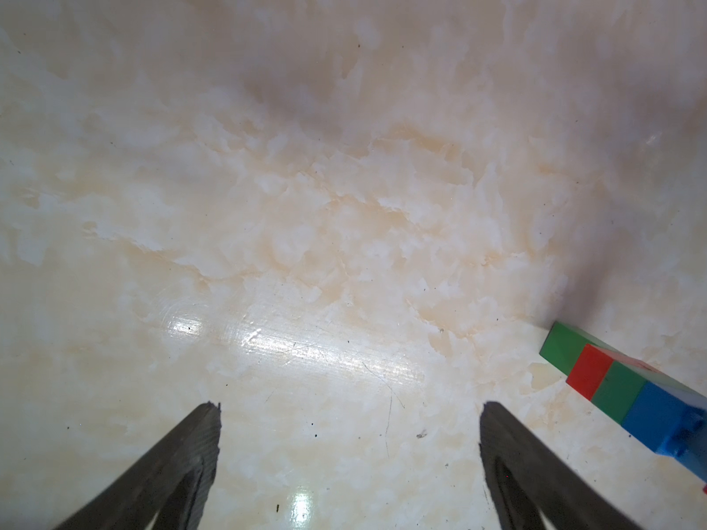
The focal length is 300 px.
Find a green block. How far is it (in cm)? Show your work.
Position in the image: (565, 341)
Endpoints: (565, 374), (587, 333)
Apparent size = √((587 − 565)² + (374 − 333)²) = 47 px
Physical size ≈ 3.4 cm
Distance = focal length × physical size / apparent size = 300 × 3.4 / 47 = 21.7 cm
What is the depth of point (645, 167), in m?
0.238
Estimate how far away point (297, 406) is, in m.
0.216
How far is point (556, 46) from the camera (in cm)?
19.9
